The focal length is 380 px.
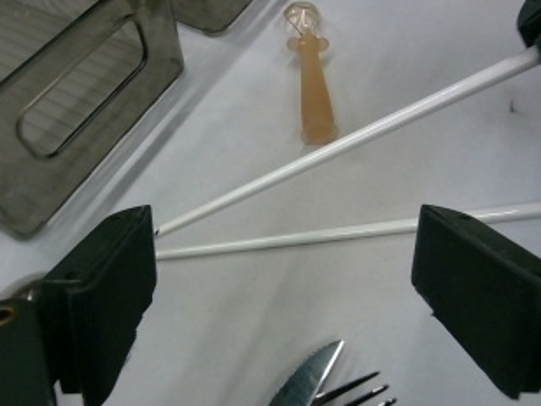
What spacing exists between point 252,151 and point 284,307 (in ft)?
0.30

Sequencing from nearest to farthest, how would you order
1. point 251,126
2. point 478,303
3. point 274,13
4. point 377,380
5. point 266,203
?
point 478,303 < point 377,380 < point 266,203 < point 251,126 < point 274,13

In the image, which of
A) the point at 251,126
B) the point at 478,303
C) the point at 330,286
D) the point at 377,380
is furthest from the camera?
the point at 251,126

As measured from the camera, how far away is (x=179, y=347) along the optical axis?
16.8cm

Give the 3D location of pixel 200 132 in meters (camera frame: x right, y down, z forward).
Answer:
(-0.042, -0.043, 0.228)

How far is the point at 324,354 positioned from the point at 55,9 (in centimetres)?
30.2

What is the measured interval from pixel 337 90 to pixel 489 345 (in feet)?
0.64

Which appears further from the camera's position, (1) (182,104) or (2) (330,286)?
(1) (182,104)

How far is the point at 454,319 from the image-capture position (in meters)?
0.09

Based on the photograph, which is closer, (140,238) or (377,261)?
(140,238)

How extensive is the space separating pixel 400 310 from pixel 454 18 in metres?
0.23

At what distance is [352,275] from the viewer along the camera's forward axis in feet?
0.61

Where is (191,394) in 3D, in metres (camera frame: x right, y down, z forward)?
(-0.033, 0.081, 0.159)

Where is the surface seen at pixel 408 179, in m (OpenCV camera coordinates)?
(0.076, -0.013, 0.212)

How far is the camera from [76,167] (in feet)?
0.65

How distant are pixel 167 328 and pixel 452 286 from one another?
128 mm

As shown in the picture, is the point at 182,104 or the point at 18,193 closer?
the point at 18,193

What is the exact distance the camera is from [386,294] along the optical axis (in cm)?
18.0

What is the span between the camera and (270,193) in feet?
0.68

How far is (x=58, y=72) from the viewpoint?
16.1cm

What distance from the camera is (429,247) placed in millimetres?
94

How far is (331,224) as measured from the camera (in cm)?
19.8

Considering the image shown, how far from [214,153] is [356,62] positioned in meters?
0.12
